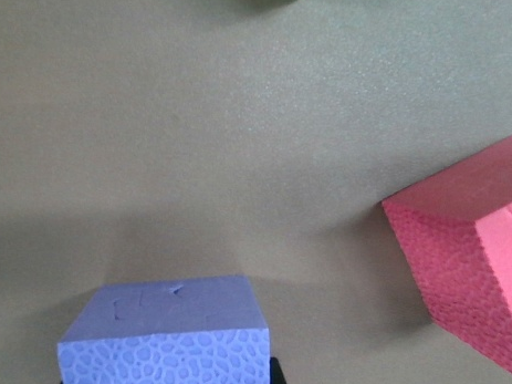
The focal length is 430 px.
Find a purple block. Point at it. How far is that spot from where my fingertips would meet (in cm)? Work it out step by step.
Where the fingertips would meet: pixel (176, 375), depth ≈ 16.4 cm
Purple block: pixel (164, 361), depth ≈ 12.0 cm
Forward = object depth − fingertip depth = 12.0 − 16.4 = -4.4 cm
Right of the fingertips ≈ -0.1 cm
Down from the fingertips ≈ -2.0 cm
Total distance = √(forward² + right² + down²) = √((-4.4)² + (-0.1)² + (-2.0)²) = 4.8 cm
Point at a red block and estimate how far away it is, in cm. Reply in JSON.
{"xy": [473, 226], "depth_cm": 11.8}
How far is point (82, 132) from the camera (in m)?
0.169
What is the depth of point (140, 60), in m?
0.166
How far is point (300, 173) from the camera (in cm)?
17.4
